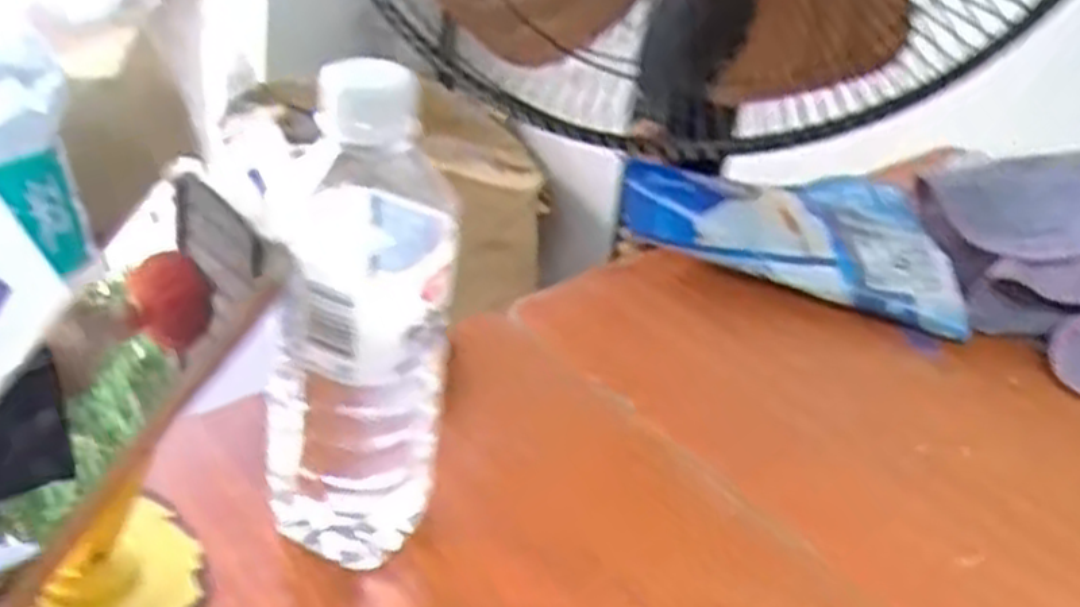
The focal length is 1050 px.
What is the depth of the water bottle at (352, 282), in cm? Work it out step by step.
Opposite edges: (394, 62), (335, 564)
Physical size ≈ 20.3 cm
Size in pixels = √((394 - 335)² + (564 - 62)²) = 505 px
Distance from the camera = focal length × physical size / size in pixels = 1050 × 20.3 / 505 = 42.2 cm
